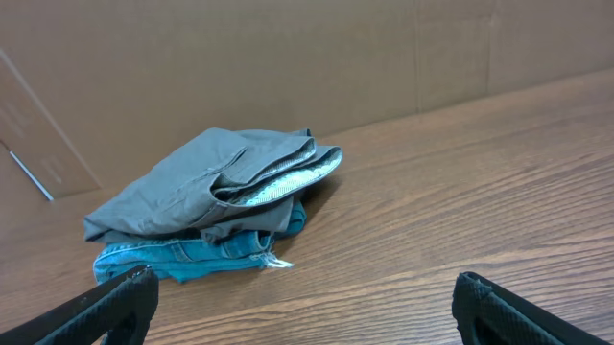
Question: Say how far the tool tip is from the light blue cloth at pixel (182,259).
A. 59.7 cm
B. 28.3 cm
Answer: B

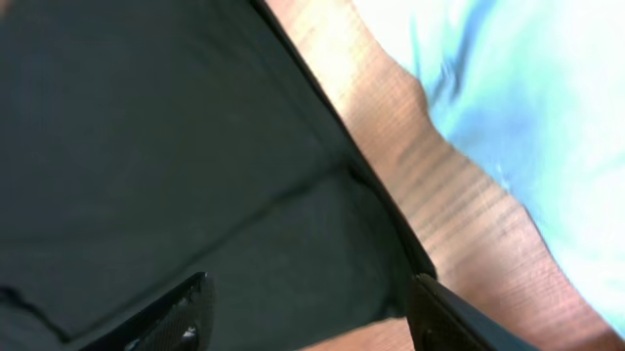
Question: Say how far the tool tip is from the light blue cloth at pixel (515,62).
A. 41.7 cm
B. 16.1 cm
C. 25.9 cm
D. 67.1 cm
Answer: B

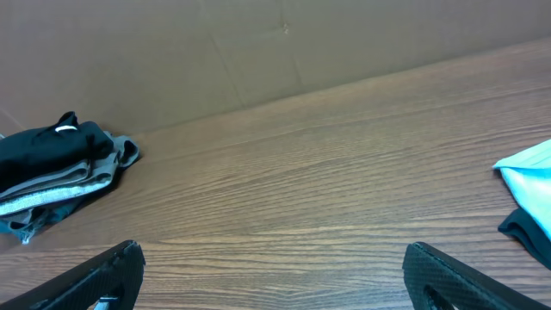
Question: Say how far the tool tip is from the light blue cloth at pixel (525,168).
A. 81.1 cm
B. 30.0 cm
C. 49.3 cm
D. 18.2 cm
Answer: B

